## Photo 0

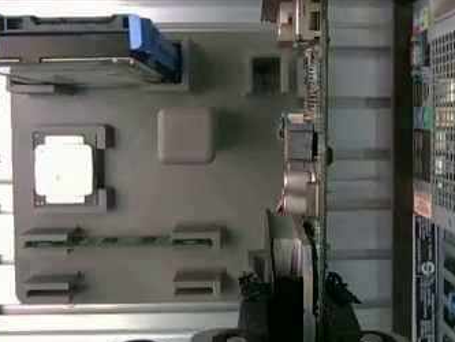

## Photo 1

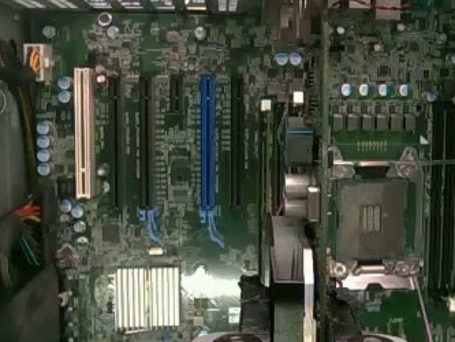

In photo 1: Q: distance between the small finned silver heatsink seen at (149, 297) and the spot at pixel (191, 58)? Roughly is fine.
I'd say 17 centimeters.

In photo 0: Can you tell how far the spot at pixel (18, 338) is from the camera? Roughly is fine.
45 centimeters or so.

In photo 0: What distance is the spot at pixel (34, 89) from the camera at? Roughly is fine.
Depth: 39 centimeters.

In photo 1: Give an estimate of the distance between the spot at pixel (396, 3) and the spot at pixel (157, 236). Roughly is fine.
Roughly 22 centimeters.

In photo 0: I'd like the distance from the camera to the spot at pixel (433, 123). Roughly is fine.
It's roughly 36 centimeters from the lens.

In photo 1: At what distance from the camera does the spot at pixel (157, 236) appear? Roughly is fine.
About 38 centimeters from the camera.

